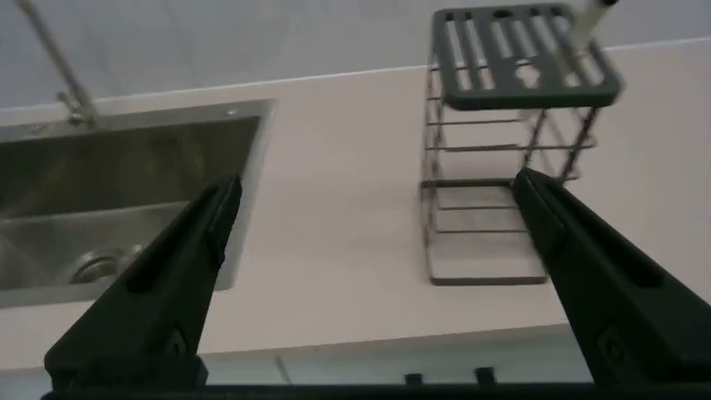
**Question:** Determine whether point 420,330 or the rack seen at 521,99 is closer to the camera.
**Answer:** Should be the rack seen at 521,99.

**Question:** the depth at point 76,113 (centimetres)?
**Answer:** I'd say 63 cm.

**Question:** How far is point 649,105 from where the picture was taken (centimetres)?
**Answer:** I'd say 57 cm.

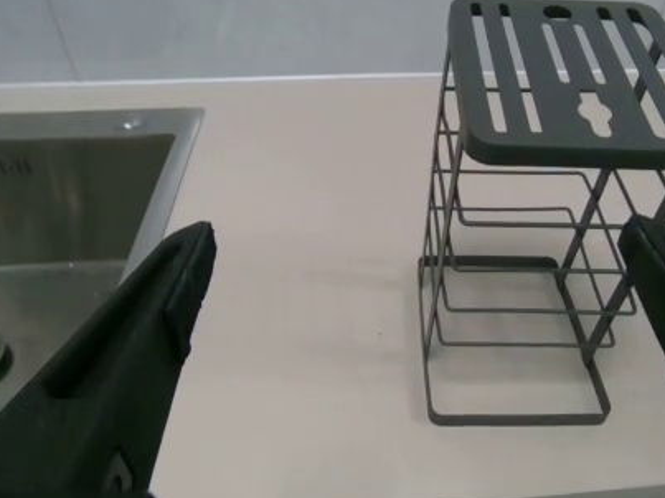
**Question:** Determine whether the brushed stainless steel sink seen at 5,180 or point 286,462 is closer to the camera.
**Answer:** Should be point 286,462.

**Question:** the depth at point 604,406 (centimetres)?
**Answer:** I'd say 33 cm.

**Question:** How far is point 149,226 from where the picture was taken (centimetres)?
**Answer:** I'd say 49 cm.

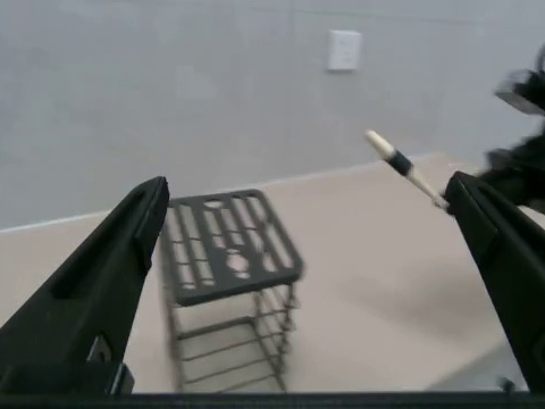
**Question:** Determine whether point 450,39 or the rack seen at 228,244 is closer to the camera.
**Answer:** Should be the rack seen at 228,244.

**Question:** the depth at point 363,253 (centimetres)?
**Answer:** I'd say 67 cm.

**Question:** How far is point 202,115 from where the picture was taken (centimetres)?
**Answer:** I'd say 77 cm.

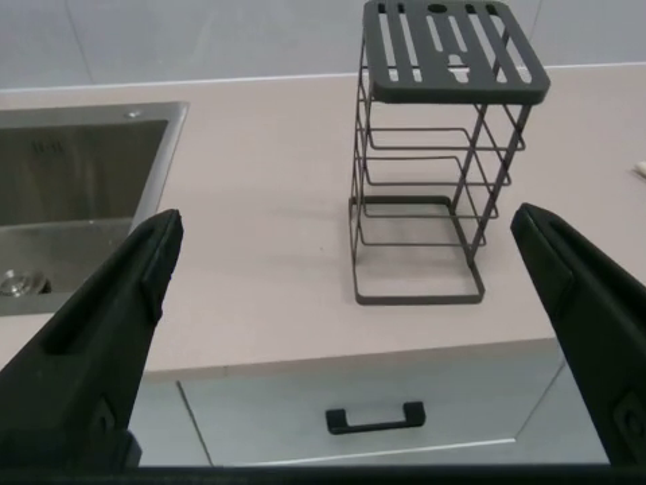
**Question:** Determine whether point 24,135 or point 197,387 is closer to the camera.
**Answer:** Should be point 197,387.

**Question:** the depth at point 331,116 (centimetres)?
**Answer:** I'd say 66 cm.

**Question:** How far is the rack seen at 450,46 from where the picture was taken (centimetres)?
**Answer:** I'd say 30 cm.

